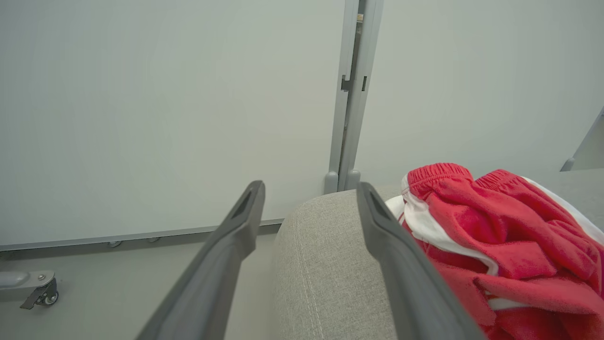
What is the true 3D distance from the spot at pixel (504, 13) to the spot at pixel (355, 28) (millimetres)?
390
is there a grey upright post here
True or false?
True.
